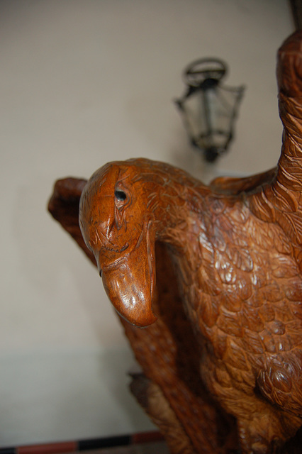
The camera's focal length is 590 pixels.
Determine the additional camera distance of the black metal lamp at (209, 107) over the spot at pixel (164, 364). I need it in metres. 0.82 m
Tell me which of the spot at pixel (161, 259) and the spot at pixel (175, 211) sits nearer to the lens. The spot at pixel (175, 211)
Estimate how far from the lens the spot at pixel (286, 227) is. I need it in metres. 1.42 m
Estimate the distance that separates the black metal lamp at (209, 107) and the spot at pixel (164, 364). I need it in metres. 1.30 m
